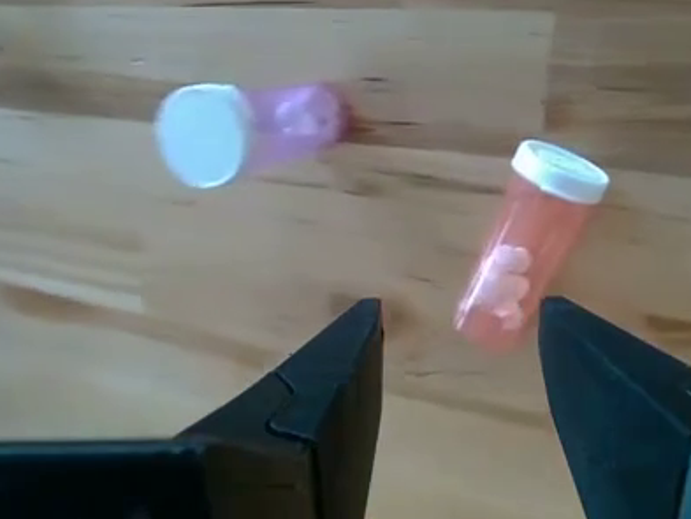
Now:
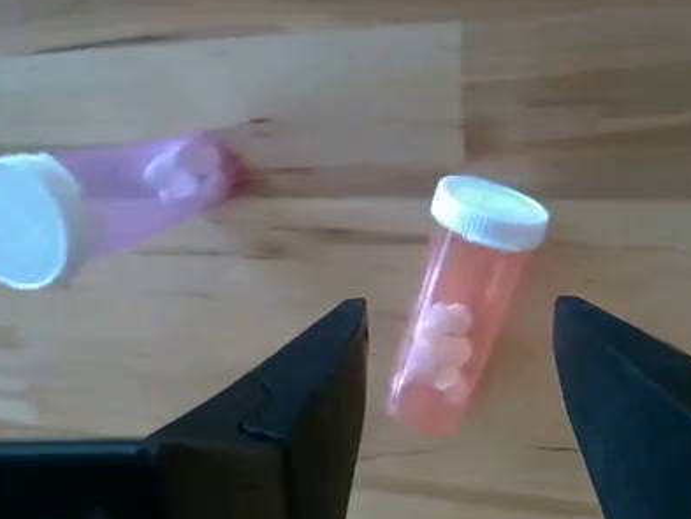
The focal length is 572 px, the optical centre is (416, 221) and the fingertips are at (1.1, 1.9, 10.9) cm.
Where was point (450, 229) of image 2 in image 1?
[524, 184]
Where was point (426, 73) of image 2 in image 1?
[518, 53]
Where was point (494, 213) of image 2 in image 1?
[563, 174]
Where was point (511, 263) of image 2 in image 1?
[572, 219]
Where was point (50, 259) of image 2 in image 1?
[226, 166]
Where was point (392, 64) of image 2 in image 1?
[491, 43]
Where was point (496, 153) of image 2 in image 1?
[569, 126]
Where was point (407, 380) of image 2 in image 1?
[473, 304]
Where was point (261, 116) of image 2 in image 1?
[375, 76]
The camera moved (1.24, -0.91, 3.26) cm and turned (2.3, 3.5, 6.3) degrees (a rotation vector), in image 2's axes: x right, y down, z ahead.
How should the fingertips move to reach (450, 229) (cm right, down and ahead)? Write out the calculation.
Match in image 1: (524, 184)
Lens distortion: small
With the camera's turn undone = (524, 184) rotated by (-2.3, -3.5, -6.3) degrees = (485, 198)
Parallax in x = 485 - 450 = 35 px
Pixels from centre = 485 - 416 = 69 px
Depth = (focal length × move right - pixels from centre × move ahead) / parallax = (572 × 1.24 - 69 × 3.26) / 35 = (709.28 - 224.94) / 35 = 484.34 / 35 = 13.8 cm
Right of the camera = (x - centre x) × depth / focal length = (450 - 416) × 13.8 / 572 = 0.8 cm
Down from the camera = (y - centre y) × depth / focal length = (229 - 221) × 13.8 / 572 = 0.2 cm
From the fingertips = (right, down, depth) - fingertips = (0.8, 0.2, 13.8) - (1.1, 1.9, 10.9) = (-0.3, -1.7, 2.9) cm
Between the fingers? no
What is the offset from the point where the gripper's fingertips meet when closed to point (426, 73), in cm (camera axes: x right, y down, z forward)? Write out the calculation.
Match in image 1: (518, 53)
Lens distortion: small
With the camera's turn undone = (518, 53) rotated by (-2.3, -3.5, -6.3) degrees = (464, 71)
Parallax in x = 464 - 426 = 38 px
Pixels from centre = 464 - 416 = 48 px
Depth = (focal length × move right - pixels from centre × move ahead) / parallax = (572 × 1.24 - 48 × 3.26) / 38 = (709.28 - 156.48) / 38 = 552.8 / 38 = 14.5 cm
Right of the camera = (x - centre x) × depth / focal length = (426 - 416) × 14.5 / 572 = 0.3 cm
Down from the camera = (y - centre y) × depth / focal length = (73 - 221) × 14.5 / 572 = -3.8 cm
From the fingertips = (right, down, depth) - fingertips = (0.3, -3.8, 14.5) - (1.1, 1.9, 10.9) = (-0.8, -5.7, 3.6) cm
Between the fingers? no
